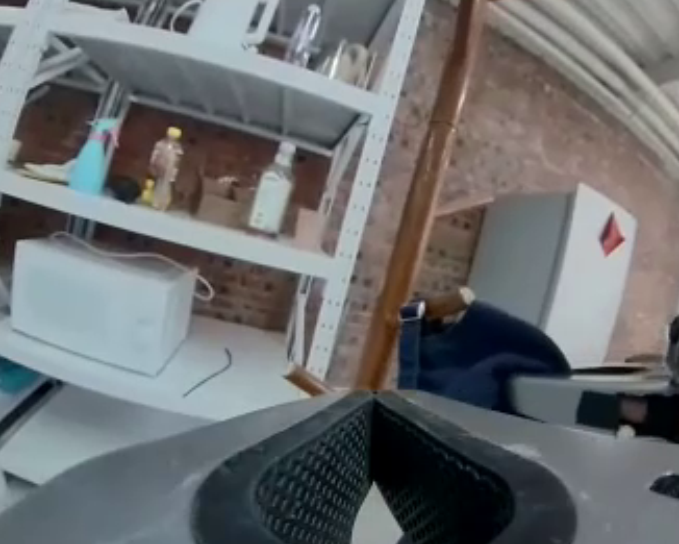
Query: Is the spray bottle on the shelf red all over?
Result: No, it's mostly light blue.
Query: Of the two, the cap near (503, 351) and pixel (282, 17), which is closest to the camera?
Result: The cap near (503, 351)
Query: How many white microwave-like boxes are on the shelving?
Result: One.
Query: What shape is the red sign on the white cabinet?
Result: A diamond.
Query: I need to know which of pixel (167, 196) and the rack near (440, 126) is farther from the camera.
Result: Pixel (167, 196)
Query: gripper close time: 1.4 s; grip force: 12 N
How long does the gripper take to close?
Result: The gripper takes 1.4 s to close.
